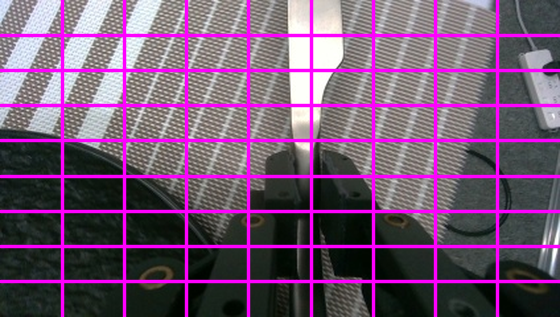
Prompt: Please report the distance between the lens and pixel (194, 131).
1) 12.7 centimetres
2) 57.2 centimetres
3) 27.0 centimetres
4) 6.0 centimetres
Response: 1) 12.7 centimetres

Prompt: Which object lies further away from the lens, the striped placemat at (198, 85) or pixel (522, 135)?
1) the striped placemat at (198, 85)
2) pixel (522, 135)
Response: 2) pixel (522, 135)

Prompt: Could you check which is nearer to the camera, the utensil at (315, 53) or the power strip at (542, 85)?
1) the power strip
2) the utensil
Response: 2) the utensil

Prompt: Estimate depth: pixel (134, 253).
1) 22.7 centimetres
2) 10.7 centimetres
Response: 2) 10.7 centimetres

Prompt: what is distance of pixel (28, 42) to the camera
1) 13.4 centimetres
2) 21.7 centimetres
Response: 1) 13.4 centimetres

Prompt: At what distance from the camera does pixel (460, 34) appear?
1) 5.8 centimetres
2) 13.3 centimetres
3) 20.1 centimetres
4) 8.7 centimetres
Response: 2) 13.3 centimetres

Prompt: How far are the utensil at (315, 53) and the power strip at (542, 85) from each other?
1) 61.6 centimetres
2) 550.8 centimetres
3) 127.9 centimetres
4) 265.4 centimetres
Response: 1) 61.6 centimetres

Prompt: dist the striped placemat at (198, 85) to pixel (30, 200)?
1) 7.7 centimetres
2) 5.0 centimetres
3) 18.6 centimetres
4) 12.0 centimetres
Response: 1) 7.7 centimetres

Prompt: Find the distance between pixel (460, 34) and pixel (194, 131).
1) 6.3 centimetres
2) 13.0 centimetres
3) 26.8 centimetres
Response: 2) 13.0 centimetres

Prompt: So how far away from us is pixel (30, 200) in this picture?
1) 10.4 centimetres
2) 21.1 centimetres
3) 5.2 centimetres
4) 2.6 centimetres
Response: 1) 10.4 centimetres

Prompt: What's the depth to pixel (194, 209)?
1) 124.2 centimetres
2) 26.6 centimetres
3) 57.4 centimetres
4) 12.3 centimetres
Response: 4) 12.3 centimetres

